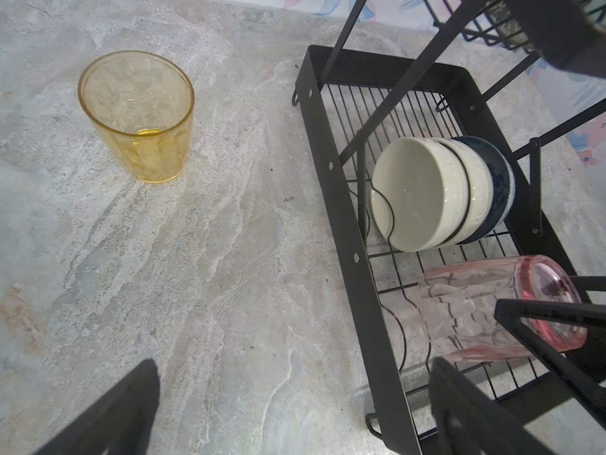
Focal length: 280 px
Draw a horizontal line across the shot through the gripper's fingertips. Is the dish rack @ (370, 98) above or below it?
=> above
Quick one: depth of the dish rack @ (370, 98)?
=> 44.4 centimeters
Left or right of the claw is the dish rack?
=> right
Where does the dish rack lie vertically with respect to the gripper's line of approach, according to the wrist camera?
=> up: 4.5 centimeters
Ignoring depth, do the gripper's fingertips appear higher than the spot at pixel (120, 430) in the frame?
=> yes
